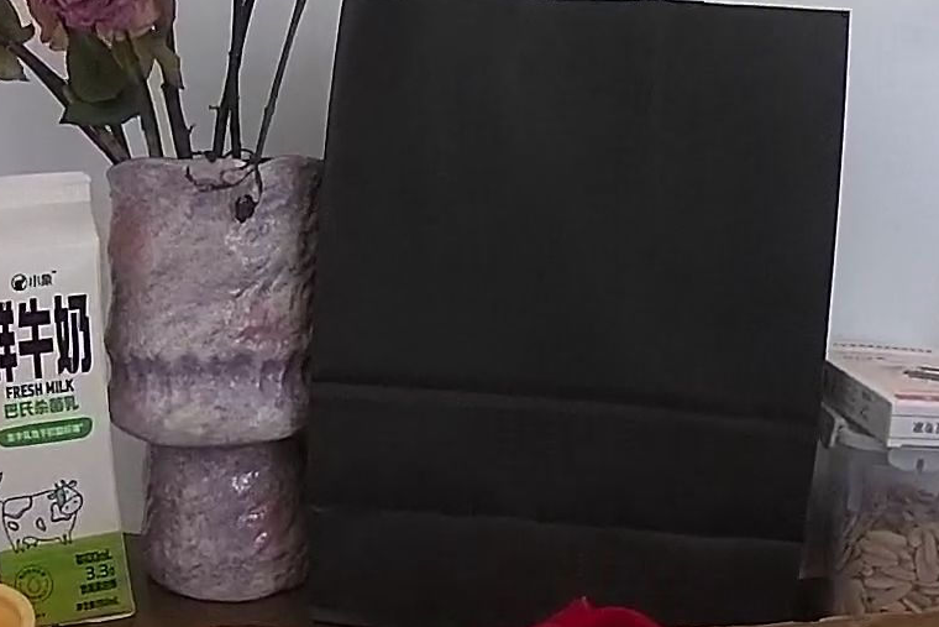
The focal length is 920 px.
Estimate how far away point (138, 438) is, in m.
0.447
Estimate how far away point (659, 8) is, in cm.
40.9
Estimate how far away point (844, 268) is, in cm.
53.5
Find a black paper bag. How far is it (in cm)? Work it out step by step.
Pixel: (578, 254)
Edge pixels: (319, 226), (831, 257)
Size in pixels = √((831 − 319)² + (257 − 226)²) = 513 px
Actual size ≈ 24.8 cm
Distance = focal length × actual size / size in pixels = 920 × 24.8 / 513 = 44.5 cm
